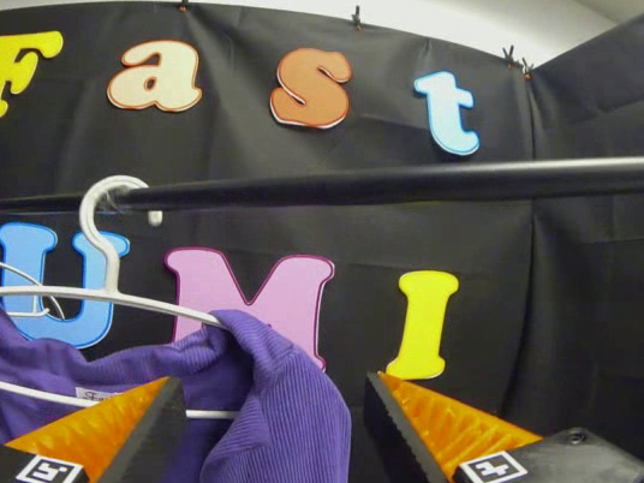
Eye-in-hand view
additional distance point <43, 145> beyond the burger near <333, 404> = Burger not found
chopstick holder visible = No
pixel of the rail = <401, 185>
